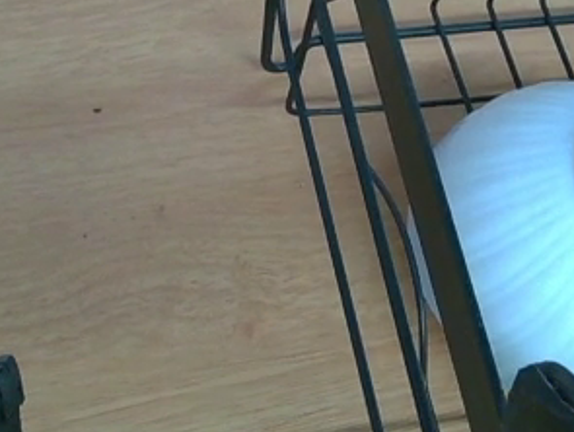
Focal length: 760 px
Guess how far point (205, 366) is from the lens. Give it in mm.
281 mm
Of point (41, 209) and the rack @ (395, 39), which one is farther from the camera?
Point (41, 209)
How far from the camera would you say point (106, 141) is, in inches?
12.1 in
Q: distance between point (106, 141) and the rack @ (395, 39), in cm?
17.8 cm
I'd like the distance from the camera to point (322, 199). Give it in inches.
12.3 in
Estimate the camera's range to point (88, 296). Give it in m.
0.284 m
